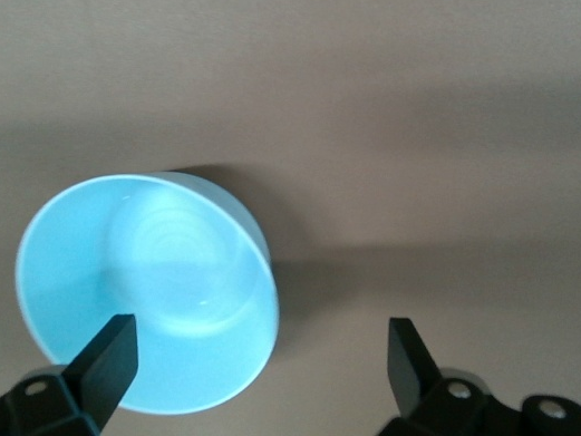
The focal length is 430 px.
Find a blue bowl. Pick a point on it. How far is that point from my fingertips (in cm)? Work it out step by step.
Where the fingertips would meet: pixel (266, 327), depth ≈ 16.4 cm
Blue bowl: pixel (162, 246), depth ≈ 22.7 cm
Ahead = object depth - fingertip depth = 22.7 - 16.4 = 6.3 cm
Right of the fingertips ≈ -5.9 cm
Down from the fingertips ≈ -1.9 cm
Straight-line distance = sqrt(ahead^2 + right^2 + down^2) = sqrt(6.3^2 + (-5.9)^2 + (-1.9)^2) = 8.8 cm
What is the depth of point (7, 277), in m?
0.245
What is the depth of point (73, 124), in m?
0.217
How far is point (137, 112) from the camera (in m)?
0.212
